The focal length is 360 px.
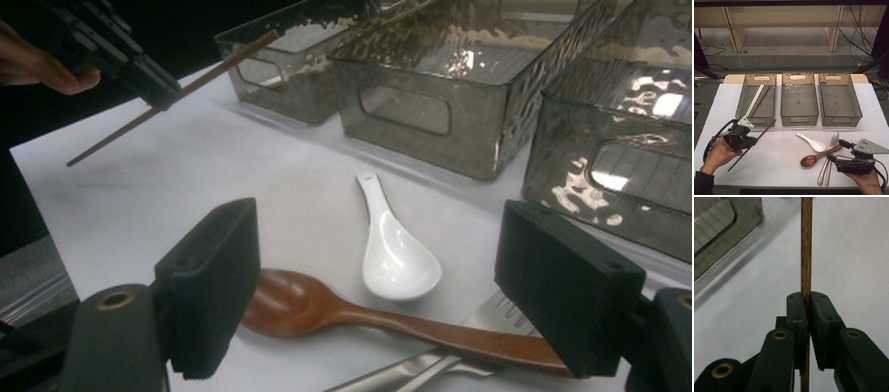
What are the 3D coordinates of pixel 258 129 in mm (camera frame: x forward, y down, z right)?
(379, -71, -93)

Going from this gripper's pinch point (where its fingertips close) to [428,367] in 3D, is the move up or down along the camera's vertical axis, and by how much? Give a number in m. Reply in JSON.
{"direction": "down", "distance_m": 0.072}

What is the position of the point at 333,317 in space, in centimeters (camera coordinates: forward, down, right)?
(18.3, 6.3, -0.6)

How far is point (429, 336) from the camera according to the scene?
6.47 inches

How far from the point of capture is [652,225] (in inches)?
7.31

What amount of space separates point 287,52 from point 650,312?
1.043 feet

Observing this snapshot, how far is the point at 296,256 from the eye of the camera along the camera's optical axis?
0.774 ft

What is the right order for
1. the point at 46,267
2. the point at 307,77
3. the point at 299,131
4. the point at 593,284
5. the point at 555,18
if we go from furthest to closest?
the point at 46,267
the point at 555,18
the point at 299,131
the point at 307,77
the point at 593,284

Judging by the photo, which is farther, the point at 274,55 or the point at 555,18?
the point at 555,18

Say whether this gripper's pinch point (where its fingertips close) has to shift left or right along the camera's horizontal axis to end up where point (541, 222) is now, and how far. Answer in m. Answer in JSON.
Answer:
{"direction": "right", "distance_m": 0.039}

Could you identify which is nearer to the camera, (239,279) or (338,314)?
(239,279)

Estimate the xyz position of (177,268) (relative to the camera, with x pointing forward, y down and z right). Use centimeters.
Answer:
(6.4, 1.3, -3.1)

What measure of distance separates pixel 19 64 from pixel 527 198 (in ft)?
1.195

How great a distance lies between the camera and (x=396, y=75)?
0.254m

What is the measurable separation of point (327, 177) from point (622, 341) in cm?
24.2

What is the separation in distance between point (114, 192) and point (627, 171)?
0.391 meters

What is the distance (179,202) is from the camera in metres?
0.304

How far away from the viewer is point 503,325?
0.171 metres

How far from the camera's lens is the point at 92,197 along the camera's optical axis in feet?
1.086

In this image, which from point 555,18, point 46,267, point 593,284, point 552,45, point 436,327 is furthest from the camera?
point 46,267

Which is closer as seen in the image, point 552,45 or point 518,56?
point 552,45

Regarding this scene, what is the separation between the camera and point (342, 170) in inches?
11.83

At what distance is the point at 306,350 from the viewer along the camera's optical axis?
0.186 m

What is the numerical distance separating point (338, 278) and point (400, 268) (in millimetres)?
41

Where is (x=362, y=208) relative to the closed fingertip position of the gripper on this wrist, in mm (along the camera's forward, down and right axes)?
(150, 2, 4)

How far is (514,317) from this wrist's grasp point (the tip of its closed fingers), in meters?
0.110

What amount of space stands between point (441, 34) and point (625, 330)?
0.433 meters
